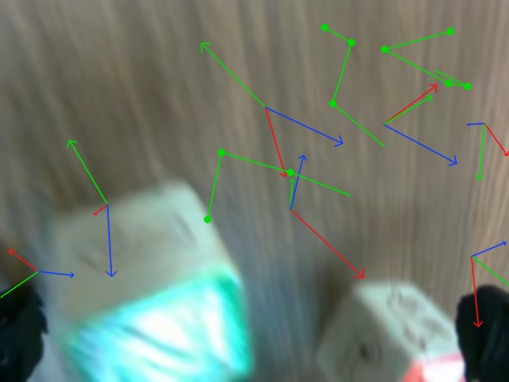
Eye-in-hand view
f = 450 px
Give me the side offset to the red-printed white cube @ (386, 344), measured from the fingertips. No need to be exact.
right 0.04 m
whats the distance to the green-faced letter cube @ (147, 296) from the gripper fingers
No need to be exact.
around 0.03 m
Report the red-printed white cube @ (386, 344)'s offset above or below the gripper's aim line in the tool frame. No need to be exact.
down 0.03 m
